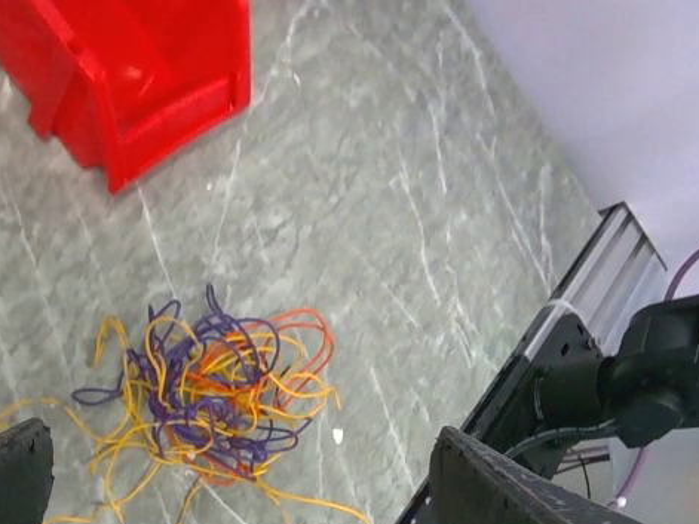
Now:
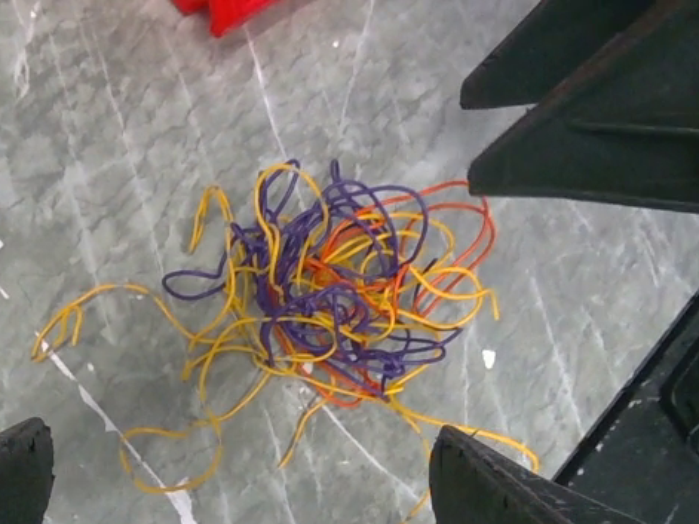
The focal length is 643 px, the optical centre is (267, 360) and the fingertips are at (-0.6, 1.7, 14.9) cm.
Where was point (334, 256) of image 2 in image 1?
[211, 366]
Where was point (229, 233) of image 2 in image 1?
[125, 356]
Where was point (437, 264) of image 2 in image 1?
[289, 371]
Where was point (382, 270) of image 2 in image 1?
[247, 378]
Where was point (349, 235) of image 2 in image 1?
[221, 350]
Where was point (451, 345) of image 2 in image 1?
[304, 432]
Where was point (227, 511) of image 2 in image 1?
out of view
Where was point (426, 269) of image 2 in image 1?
[281, 375]
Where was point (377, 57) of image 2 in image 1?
[243, 195]
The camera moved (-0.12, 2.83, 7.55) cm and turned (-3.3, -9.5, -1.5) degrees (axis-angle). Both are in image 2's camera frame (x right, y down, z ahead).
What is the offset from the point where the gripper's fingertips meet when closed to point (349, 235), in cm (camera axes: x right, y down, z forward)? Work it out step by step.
In image 1: (221, 350)
Lens distortion: small
Without the rotation = (221, 350) rotated by (3.3, 9.5, 1.5) degrees = (329, 313)
Disparity in y = 313 - 235 = 78 px
Pixels from centre = 313 - 360 = -47 px
Depth = (focal length × move down - pixels from centre × move ahead) / disparity = (643 × 2.83 - (-47) × 7.55) / 78 = (1819.69 - (-354.85)) / 78 = 2174.54 / 78 = 27.9 cm
Right of the camera = (x - centre x) × depth / focal length = (349 - 267) × 27.9 / 643 = 3.6 cm
Down from the camera = (y - centre y) × depth / focal length = (235 - 360) × 27.9 / 643 = -5.4 cm
From the fingertips = (right, down, depth) - fingertips = (3.6, -5.4, 27.9) - (-0.6, 1.7, 14.9) = (4.2, -7.1, 13.0) cm
Would closing now pinch that exact spot? no
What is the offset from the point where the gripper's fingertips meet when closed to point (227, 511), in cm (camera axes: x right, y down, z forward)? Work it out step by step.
In image 1: out of view, so can't triangulate
Depth ≈ 27.2 cm
Right of the camera = (x - centre x) × depth / focal length = (227 - 267) × 27.2 / 643 = -1.7 cm
Down from the camera = (y - centre y) × depth / focal length = (511 - 360) × 27.2 / 643 = 6.4 cm
From the fingertips = (right, down, depth) - fingertips = (-1.7, 6.4, 27.2) - (-0.6, 1.7, 14.9) = (-1.1, 4.7, 12.3) cm
Would closing now pinch that exact spot? no
